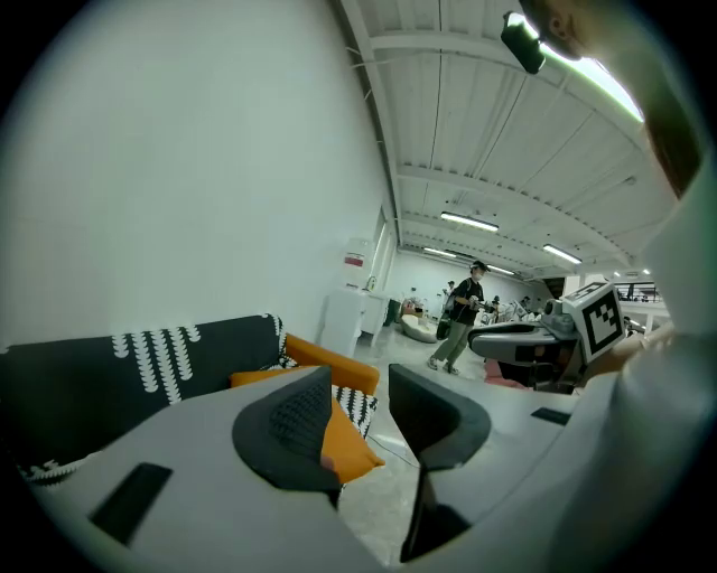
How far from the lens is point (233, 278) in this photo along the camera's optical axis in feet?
2.24

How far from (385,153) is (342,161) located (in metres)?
1.55

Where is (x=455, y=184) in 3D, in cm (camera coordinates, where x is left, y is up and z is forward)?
(-160.0, 167.4, 235.0)

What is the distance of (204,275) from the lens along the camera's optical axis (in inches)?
21.23

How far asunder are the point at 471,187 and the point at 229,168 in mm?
3178

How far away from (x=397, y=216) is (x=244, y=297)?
4701 mm

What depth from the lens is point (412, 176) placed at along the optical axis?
2.54 m

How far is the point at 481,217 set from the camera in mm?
3418

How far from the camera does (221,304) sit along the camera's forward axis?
25.16 inches

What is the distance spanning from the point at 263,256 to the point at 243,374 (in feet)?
1.95

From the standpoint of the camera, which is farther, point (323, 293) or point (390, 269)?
point (390, 269)

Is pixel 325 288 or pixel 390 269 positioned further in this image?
pixel 390 269

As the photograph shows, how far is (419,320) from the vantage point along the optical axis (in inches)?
170.50

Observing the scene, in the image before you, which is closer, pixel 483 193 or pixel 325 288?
pixel 325 288

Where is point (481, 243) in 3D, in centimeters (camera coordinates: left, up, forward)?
(-365.4, 123.6, 436.3)

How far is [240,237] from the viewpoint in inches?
26.31

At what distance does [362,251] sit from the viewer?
1.59 metres

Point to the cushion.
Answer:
(350, 447)
